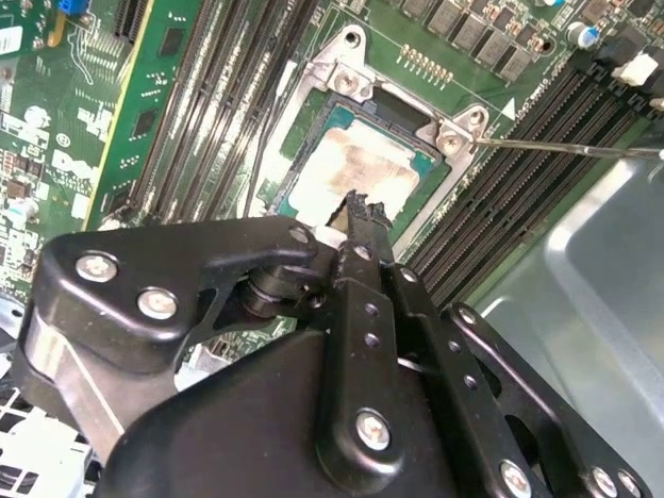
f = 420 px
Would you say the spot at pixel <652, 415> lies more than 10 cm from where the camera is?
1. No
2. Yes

2. Yes

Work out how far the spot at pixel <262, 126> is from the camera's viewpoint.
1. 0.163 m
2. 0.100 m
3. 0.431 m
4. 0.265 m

1. 0.163 m

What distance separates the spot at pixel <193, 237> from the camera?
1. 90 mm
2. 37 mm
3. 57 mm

1. 90 mm

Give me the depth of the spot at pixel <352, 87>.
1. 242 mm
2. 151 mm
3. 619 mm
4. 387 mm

2. 151 mm

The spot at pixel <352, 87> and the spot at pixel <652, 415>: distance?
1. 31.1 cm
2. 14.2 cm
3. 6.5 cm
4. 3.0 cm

2. 14.2 cm

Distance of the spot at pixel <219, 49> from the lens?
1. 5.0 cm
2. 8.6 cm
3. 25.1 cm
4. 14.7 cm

4. 14.7 cm

